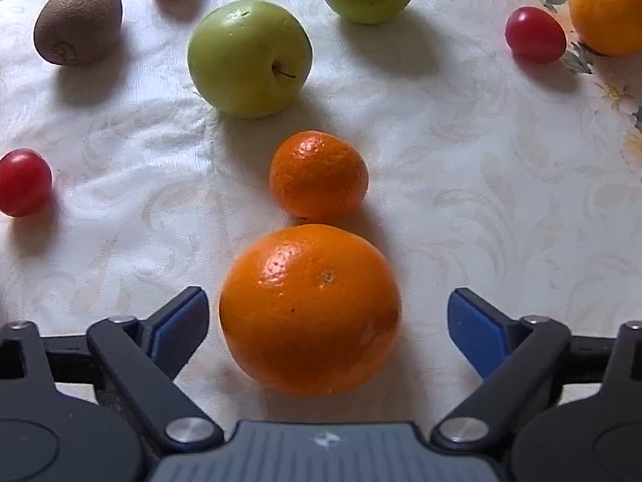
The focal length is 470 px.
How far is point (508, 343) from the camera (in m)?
0.098
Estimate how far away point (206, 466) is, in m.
0.049
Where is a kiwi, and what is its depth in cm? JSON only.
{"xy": [77, 27], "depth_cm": 21.1}
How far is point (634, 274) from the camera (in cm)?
16.6
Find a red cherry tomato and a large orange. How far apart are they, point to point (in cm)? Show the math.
Red cherry tomato: pixel (22, 176), depth ~ 17.8 cm
Large orange: pixel (310, 303), depth ~ 12.8 cm
Offset across the image ~ 13.6 cm
Depth offset = 17.8 - 12.8 = 5.0 cm
Straight-line distance = sqrt(offset across the image**2 + depth offset**2) = sqrt(13.6**2 + 5.0**2) = 14.5 cm
